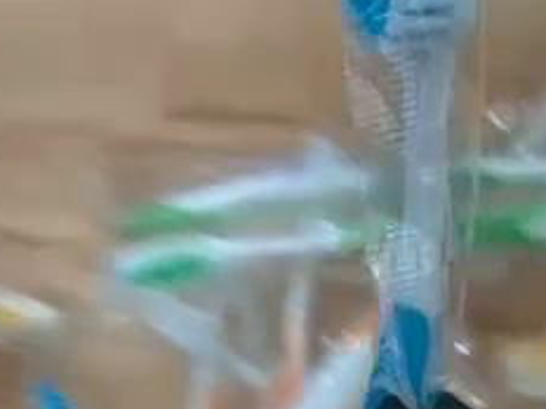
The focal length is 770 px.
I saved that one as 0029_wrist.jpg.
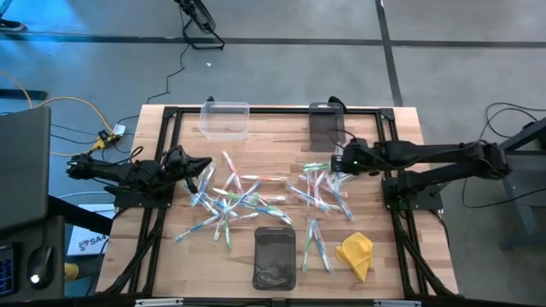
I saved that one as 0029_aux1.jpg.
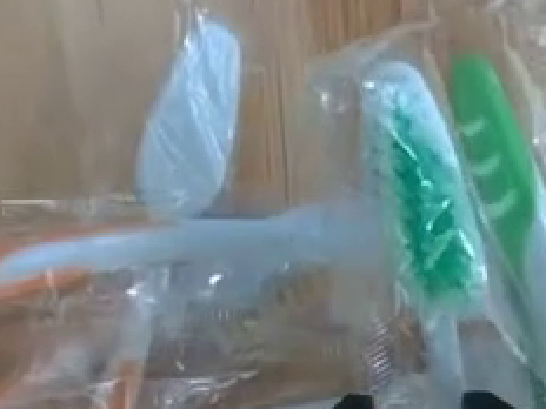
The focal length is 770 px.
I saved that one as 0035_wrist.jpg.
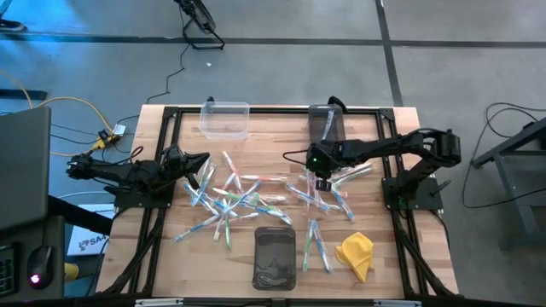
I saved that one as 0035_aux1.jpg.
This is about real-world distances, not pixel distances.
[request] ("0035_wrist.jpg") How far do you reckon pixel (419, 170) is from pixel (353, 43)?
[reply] 3 centimetres.
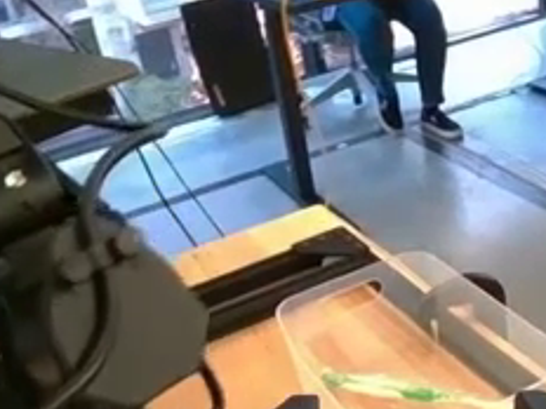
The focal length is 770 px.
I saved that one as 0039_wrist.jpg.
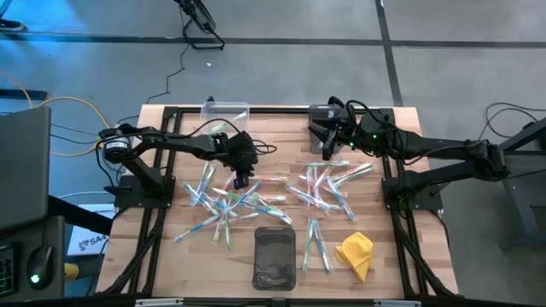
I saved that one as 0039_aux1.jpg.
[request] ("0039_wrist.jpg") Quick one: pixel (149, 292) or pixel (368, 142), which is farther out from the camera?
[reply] Pixel (368, 142).
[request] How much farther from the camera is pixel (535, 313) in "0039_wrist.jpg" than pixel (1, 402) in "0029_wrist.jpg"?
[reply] 174 centimetres.
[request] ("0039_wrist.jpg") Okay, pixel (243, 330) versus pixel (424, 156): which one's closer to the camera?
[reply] Pixel (243, 330).
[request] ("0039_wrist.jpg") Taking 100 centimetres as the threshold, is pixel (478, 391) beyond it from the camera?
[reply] No.
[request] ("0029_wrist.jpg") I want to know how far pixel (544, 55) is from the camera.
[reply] 21 centimetres.
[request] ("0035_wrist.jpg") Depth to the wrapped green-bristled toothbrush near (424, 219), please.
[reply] 13 centimetres.
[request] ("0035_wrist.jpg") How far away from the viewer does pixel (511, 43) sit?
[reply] 14 centimetres.
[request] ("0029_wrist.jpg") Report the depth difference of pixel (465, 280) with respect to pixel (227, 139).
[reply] -5 centimetres.
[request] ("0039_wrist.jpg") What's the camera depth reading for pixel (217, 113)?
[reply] 368 centimetres.
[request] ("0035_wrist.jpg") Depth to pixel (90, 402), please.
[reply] 11 centimetres.
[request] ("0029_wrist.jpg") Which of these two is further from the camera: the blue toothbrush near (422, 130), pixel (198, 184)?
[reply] Pixel (198, 184).
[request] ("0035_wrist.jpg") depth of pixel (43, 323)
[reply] 11 centimetres.
